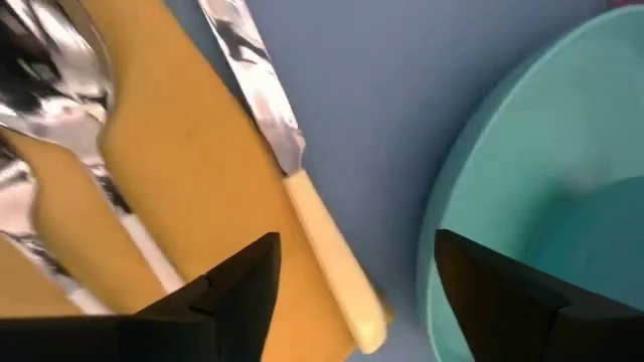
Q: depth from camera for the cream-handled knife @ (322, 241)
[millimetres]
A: 141
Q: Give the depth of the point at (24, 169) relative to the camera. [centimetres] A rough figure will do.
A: 10
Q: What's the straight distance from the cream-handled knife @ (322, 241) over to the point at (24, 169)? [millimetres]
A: 103
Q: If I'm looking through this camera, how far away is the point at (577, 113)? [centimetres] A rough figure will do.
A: 19
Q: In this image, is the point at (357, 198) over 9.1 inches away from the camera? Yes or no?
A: No
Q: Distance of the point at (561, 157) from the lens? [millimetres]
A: 202
